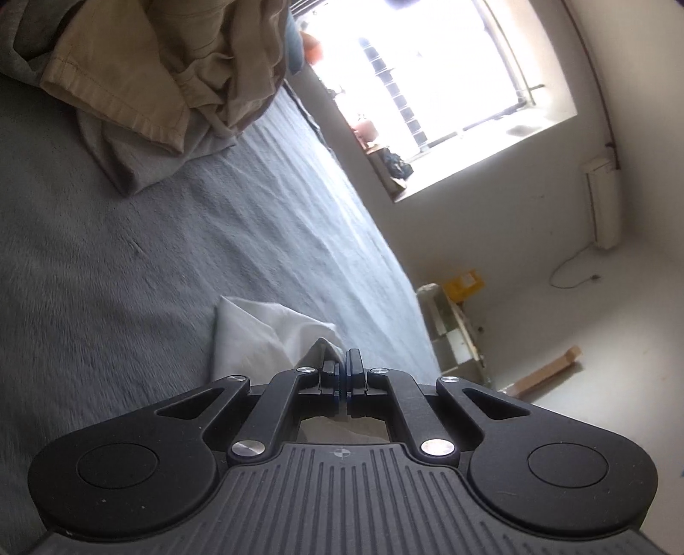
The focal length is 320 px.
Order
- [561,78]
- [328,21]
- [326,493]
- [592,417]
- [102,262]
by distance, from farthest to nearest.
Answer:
[328,21] > [561,78] > [592,417] > [102,262] > [326,493]

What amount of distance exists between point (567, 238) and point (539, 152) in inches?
32.23

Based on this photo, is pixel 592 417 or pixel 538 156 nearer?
pixel 592 417

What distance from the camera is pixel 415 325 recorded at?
3.394 ft

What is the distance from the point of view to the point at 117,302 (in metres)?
0.136

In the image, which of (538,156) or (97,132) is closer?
(97,132)

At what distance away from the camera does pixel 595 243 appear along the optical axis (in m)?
2.187

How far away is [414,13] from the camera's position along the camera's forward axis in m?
1.800

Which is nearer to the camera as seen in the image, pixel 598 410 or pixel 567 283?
pixel 598 410

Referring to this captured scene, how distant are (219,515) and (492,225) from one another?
239.6cm

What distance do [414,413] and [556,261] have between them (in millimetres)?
2867

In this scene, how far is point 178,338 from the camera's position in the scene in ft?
0.547

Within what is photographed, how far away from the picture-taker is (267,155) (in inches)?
18.96

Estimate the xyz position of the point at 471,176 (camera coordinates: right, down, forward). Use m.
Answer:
(0.850, -0.701, 1.957)

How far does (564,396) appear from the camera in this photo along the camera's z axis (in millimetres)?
1589

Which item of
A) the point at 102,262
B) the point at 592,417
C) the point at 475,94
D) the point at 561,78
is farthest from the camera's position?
the point at 475,94

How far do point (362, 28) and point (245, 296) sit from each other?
2613 millimetres

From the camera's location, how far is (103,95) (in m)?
0.145

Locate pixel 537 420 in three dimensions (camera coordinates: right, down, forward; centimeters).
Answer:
(4.8, 3.4, 6.4)

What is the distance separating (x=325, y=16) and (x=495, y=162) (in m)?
1.690

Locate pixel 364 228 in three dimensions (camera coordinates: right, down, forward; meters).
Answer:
(0.066, -0.172, 1.031)

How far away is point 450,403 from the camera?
0.083 m

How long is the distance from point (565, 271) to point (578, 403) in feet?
3.995
